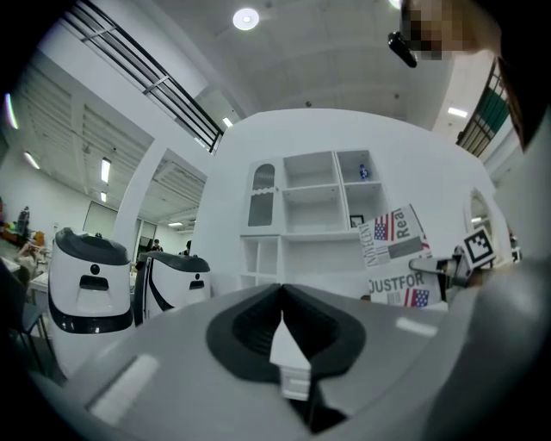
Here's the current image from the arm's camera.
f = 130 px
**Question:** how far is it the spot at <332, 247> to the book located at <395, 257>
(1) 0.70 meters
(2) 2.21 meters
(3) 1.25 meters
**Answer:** 1

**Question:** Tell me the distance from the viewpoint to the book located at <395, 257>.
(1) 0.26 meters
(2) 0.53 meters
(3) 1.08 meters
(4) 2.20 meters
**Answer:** 1

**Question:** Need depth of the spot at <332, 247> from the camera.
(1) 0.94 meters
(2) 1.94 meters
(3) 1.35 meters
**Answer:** 1

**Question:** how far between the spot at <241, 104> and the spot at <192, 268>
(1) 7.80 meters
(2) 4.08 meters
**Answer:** 2

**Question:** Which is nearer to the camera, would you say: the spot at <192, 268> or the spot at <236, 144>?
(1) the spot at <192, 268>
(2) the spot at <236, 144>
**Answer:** 1

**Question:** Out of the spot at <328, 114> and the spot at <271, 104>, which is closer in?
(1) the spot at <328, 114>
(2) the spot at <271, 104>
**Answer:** 1

